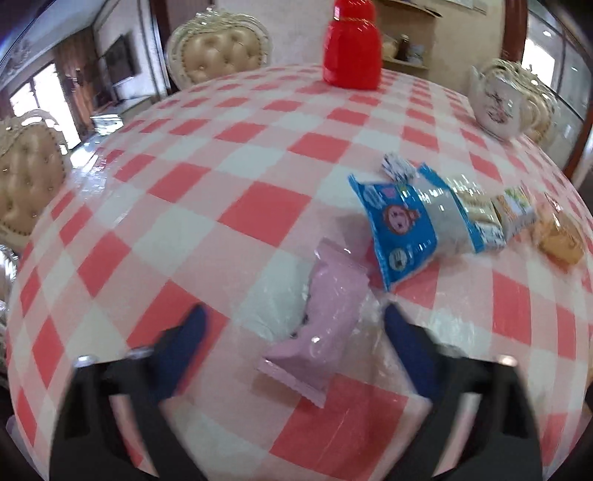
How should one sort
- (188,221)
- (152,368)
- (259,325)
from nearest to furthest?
(152,368)
(259,325)
(188,221)

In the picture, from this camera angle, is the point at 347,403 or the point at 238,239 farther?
the point at 238,239

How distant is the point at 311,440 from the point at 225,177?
0.220 m

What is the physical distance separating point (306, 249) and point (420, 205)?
8.2 cm

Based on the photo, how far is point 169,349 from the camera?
70 mm

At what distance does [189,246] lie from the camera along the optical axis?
159mm

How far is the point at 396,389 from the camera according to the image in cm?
9.7

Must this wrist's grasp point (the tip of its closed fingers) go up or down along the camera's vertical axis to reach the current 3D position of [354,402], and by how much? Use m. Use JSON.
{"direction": "down", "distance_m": 0.048}

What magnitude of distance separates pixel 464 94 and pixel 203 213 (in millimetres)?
1484

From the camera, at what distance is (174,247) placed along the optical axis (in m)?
0.158

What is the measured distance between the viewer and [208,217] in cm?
17.6

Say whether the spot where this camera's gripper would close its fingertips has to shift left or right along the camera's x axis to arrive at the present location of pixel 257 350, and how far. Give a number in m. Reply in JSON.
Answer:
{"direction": "left", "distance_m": 0.021}

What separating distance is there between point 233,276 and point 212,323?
0.110 feet

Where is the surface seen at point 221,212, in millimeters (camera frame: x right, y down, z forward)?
(-60, -25, 179)

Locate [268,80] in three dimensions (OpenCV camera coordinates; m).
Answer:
(-0.068, -0.413, 0.468)

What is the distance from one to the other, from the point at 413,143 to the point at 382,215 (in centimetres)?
19.6

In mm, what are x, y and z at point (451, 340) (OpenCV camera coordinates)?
(97, 61, 109)

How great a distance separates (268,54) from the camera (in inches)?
35.35

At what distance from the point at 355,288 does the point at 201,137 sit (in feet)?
0.931

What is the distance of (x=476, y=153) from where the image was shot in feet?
0.839

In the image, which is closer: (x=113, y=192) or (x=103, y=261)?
(x=103, y=261)

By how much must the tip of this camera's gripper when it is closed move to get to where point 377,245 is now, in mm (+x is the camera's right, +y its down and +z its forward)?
(50, -34, 3)

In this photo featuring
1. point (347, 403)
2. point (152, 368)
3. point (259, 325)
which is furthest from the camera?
point (259, 325)

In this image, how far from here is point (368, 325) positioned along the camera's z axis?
121mm

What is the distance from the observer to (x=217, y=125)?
29.2 cm

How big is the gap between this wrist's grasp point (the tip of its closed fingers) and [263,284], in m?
0.024
